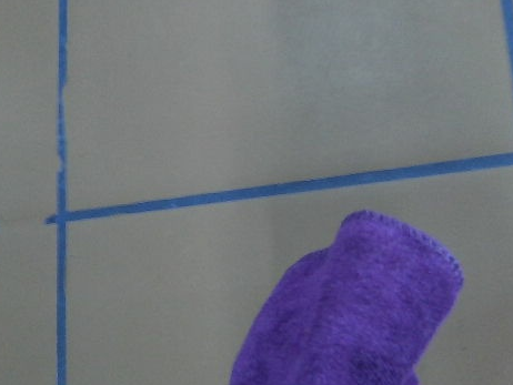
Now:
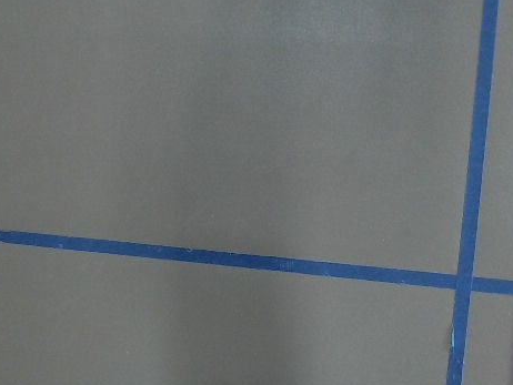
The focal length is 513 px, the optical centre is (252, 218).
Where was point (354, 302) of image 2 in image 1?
[434, 195]
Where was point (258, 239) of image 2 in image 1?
[337, 162]
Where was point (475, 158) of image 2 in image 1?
[510, 53]
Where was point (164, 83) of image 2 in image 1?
[237, 60]
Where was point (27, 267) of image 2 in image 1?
[149, 230]
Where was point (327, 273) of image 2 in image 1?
[403, 177]
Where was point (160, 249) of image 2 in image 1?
[256, 189]
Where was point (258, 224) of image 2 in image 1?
[335, 150]
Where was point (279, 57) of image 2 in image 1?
[325, 17]
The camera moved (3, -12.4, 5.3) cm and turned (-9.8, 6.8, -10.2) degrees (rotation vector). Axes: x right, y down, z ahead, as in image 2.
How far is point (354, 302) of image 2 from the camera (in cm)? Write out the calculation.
Match in image 1: (434, 195)
Lens distortion: small
Without the rotation = (434, 195) rotated by (9.8, -6.8, 10.2) degrees = (379, 135)
Disparity in y = 135 - 302 = -167 px
Pixels from centre = 135 - 218 = -83 px
Depth = (focal length * move down - pixels from centre * move ahead) / disparity = (513 * (-12.4) - (-83) * 5.3) / (-167) = (-6361.2 - (-439.9)) / (-167) = -5921.3 / (-167) = 35.5 cm
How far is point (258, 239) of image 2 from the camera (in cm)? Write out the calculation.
Match in image 1: (337, 162)
Lens distortion: small
Without the rotation = (337, 162) rotated by (9.8, -6.8, 10.2) degrees = (294, 83)
Disparity in y = 83 - 239 = -156 px
Pixels from centre = 83 - 218 = -135 px
Depth = (focal length * move down - pixels from centre * move ahead) / disparity = (513 * (-12.4) - (-135) * 5.3) / (-156) = (-6361.2 - (-715.5)) / (-156) = -5645.7 / (-156) = 36.2 cm
